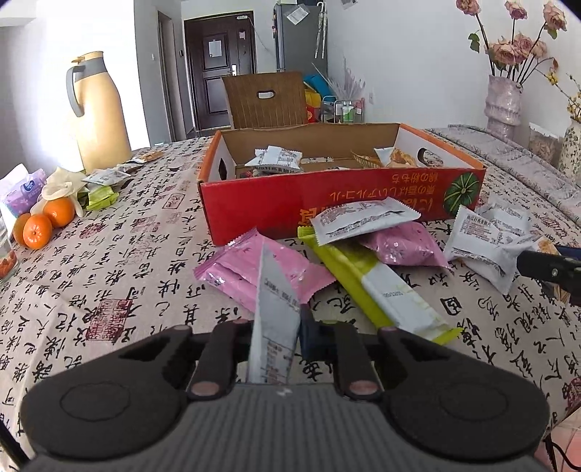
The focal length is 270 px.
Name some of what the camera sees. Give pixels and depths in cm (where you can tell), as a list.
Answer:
- green-and-white bar (377, 286): 17.5 cm
- tissue pack (21, 189)
- yellow thermos jug (99, 112): 46.1 cm
- white snack packet (274, 312): 10.4 cm
- open red cardboard box (326, 202): 24.9 cm

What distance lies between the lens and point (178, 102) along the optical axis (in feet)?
10.781

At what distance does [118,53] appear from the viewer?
1770 mm

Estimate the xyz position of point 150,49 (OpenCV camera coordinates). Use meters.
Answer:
(-1.502, -2.159, 2.177)

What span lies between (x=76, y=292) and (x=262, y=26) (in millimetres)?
4845

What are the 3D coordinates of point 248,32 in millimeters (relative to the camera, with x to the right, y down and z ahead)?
(-608, -3485, 3484)

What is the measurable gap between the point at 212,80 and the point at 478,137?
14.625 ft

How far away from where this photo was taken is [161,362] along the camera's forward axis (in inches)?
2.65

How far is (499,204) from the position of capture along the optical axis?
0.281 metres

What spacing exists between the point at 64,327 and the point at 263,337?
0.694 feet

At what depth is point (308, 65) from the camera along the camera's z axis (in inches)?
100.75

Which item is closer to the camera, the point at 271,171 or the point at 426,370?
the point at 426,370

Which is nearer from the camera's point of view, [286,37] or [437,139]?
[437,139]

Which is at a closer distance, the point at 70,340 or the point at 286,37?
the point at 70,340

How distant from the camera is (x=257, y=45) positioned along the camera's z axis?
3.634 meters

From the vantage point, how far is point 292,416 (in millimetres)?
50

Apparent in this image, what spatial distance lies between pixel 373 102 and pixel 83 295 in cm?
206.6

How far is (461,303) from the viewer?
18.6 cm
